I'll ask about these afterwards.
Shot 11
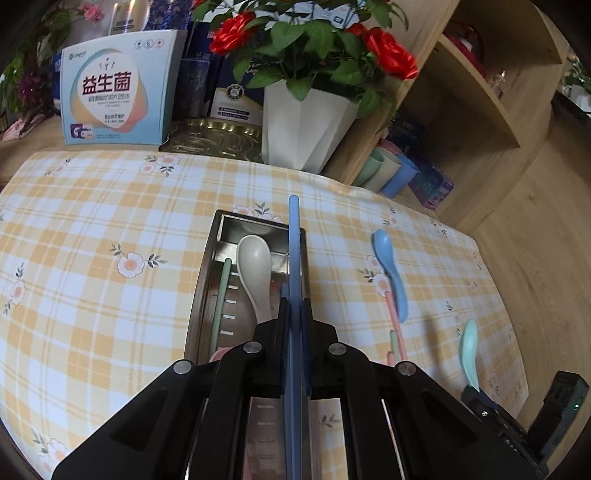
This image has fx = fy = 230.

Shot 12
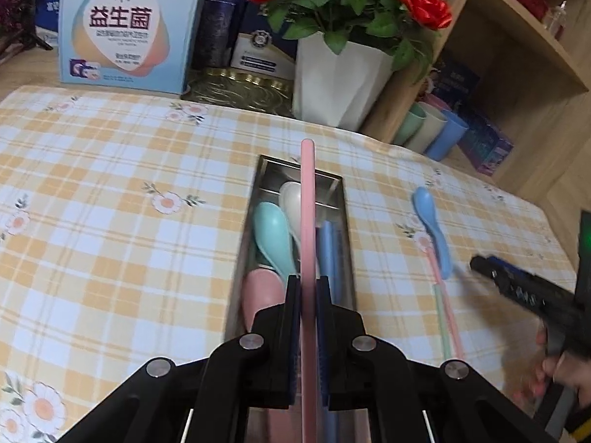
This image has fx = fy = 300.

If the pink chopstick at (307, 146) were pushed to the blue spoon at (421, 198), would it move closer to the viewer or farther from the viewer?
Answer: Farther
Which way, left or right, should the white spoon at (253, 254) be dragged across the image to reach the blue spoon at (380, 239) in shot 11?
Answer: Right
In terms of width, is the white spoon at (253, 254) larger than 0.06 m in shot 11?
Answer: No
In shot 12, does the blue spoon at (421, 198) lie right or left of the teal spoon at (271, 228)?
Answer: Right
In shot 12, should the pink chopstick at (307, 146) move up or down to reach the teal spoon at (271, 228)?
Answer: Down
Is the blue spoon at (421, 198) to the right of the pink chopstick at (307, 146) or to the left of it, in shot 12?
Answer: Right
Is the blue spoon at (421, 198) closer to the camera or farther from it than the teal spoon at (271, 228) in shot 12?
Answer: Farther
